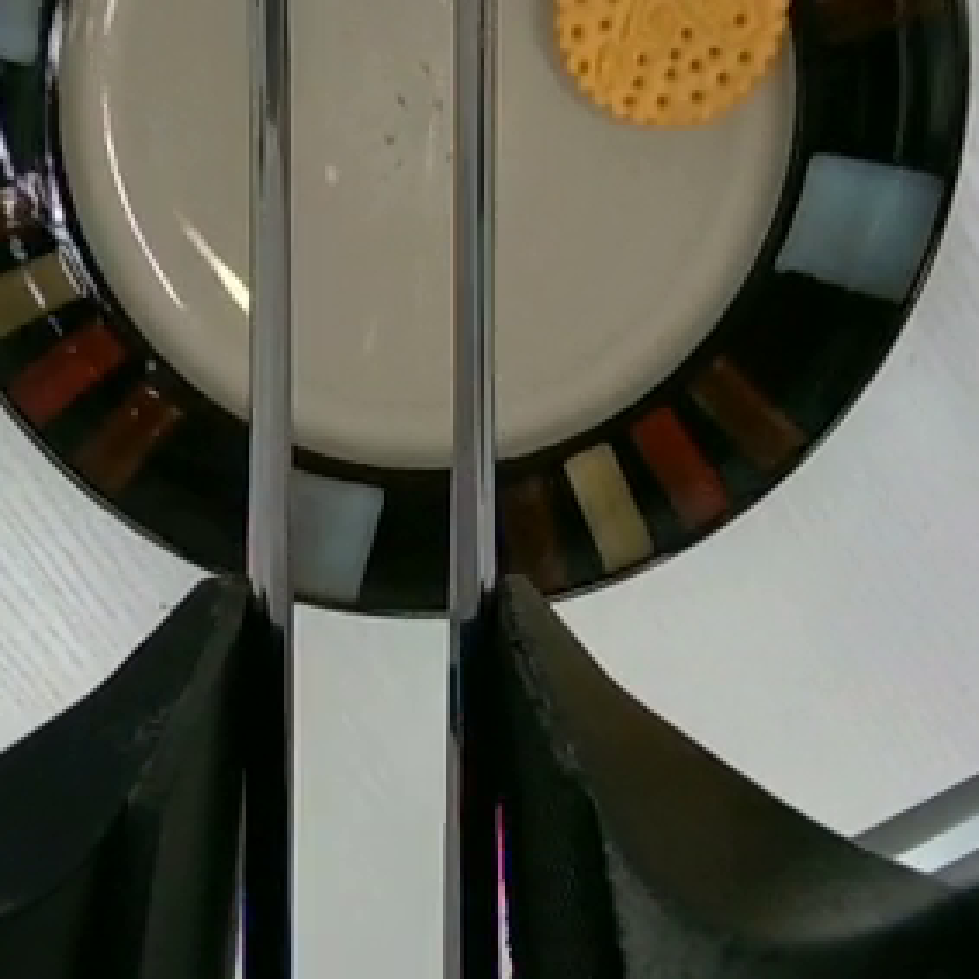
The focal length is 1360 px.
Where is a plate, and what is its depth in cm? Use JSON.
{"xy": [710, 281], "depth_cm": 30.2}
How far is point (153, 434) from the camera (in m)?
0.307
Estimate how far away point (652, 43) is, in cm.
28.2
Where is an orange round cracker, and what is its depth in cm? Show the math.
Position in the image: (672, 5)
Edge pixels: (555, 8), (787, 8)
Apparent size = 787 - 555 = 232 px
True size ≈ 4.7 cm
Depth = focal length * true size / apparent size = 1360 * 4.7 / 232 = 27.6 cm
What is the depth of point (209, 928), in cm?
9.6
